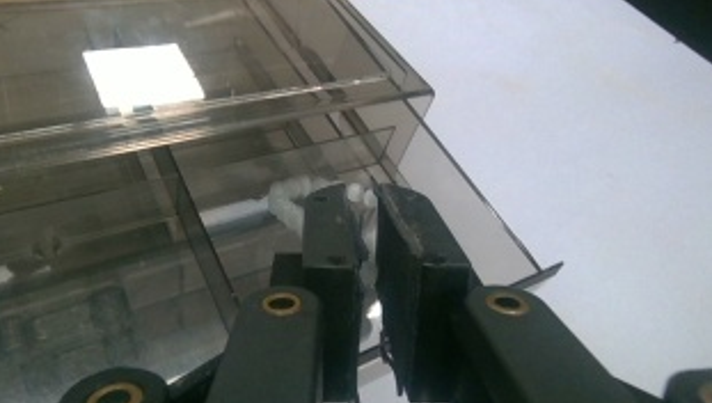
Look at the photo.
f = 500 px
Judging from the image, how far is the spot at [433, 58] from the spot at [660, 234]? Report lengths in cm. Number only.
19.0
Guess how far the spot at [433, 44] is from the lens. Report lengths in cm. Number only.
39.2
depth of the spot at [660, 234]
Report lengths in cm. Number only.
32.0
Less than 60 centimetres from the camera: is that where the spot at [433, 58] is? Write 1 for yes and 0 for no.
1
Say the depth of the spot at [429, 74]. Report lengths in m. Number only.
0.364
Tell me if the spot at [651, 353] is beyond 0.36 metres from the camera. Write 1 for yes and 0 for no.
0
